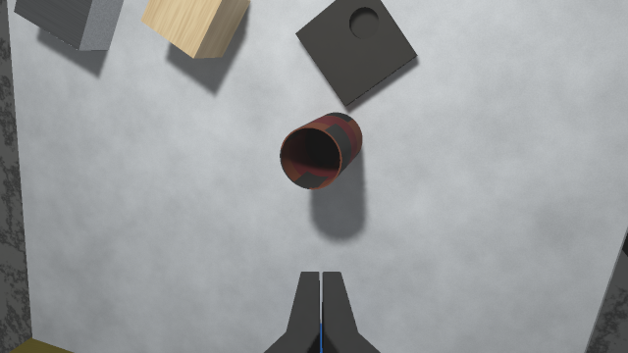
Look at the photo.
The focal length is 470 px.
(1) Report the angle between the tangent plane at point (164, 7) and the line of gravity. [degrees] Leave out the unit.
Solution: 90
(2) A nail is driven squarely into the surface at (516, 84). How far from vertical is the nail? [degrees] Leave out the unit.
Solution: 0
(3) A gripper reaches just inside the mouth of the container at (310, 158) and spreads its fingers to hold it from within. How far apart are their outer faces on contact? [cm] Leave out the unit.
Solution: 4.1
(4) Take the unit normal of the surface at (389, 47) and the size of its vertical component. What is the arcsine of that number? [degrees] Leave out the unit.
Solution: 90
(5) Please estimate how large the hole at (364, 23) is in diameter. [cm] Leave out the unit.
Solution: 2.2
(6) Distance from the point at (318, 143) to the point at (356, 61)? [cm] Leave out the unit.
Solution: 7.0
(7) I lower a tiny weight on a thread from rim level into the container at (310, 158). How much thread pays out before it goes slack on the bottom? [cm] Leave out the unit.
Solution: 6.2
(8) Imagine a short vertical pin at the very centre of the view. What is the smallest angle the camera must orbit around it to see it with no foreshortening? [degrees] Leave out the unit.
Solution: 67
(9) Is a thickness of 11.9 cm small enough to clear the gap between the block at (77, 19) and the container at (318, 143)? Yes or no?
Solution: Yes.
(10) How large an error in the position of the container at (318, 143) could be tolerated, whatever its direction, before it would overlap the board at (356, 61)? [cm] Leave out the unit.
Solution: 0.7
